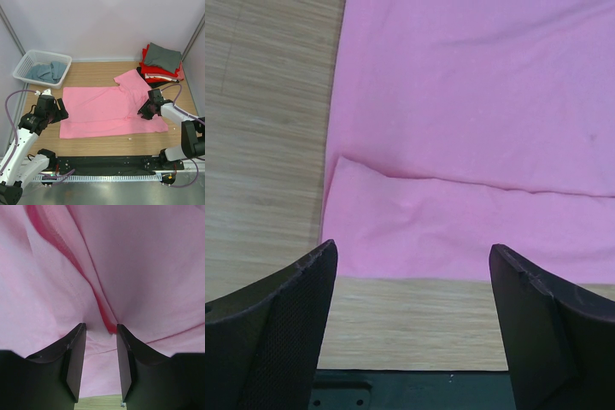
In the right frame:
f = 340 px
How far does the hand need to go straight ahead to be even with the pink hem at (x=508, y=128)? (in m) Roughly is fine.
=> Still 0.18 meters.
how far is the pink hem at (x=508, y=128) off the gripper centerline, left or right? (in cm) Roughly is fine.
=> My estimate is 9 centimeters to the right.
